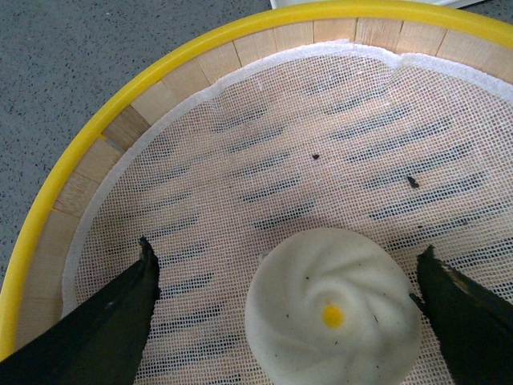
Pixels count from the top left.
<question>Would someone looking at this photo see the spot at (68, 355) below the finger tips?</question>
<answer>Yes.</answer>
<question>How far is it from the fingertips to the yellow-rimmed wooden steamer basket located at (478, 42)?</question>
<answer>Approximately 10.3 centimetres.</answer>
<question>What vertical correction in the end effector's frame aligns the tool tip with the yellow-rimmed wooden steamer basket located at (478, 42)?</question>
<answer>Up by 6.1 centimetres.</answer>
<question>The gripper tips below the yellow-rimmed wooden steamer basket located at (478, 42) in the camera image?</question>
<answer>Yes.</answer>
